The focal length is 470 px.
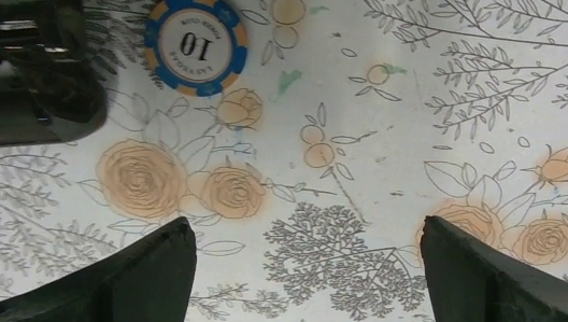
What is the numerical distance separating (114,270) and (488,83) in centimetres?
15.4

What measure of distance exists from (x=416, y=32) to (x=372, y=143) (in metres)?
0.048

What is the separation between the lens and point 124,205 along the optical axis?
0.217 metres

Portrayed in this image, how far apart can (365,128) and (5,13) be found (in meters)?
0.129

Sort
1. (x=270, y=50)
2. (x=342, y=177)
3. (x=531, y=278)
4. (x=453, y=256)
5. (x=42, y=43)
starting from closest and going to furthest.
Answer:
(x=531, y=278) → (x=453, y=256) → (x=42, y=43) → (x=270, y=50) → (x=342, y=177)

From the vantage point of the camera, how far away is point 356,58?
182mm

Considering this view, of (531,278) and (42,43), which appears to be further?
(42,43)

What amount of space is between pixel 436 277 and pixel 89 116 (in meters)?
0.137

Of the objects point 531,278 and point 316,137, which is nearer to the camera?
point 531,278

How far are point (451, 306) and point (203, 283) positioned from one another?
0.473 ft

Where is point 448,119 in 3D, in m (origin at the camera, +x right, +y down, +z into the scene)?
(0.068, -0.017, 0.189)

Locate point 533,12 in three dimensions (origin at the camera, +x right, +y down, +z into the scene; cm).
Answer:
(9.4, -5.6, 17.0)

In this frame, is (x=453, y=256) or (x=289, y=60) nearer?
(x=453, y=256)

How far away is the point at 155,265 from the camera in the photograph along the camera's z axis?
11.4 centimetres

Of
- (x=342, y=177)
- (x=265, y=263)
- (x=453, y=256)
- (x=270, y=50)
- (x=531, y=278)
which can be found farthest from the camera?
(x=265, y=263)

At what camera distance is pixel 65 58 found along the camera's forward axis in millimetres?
143

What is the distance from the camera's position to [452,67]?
18.0cm

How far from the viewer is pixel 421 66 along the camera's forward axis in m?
0.181

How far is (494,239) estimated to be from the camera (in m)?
0.211

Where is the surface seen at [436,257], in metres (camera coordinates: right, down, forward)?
(0.044, 0.028, 0.132)

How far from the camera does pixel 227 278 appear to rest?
0.231m

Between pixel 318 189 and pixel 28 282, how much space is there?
156mm

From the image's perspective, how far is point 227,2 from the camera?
17.7cm
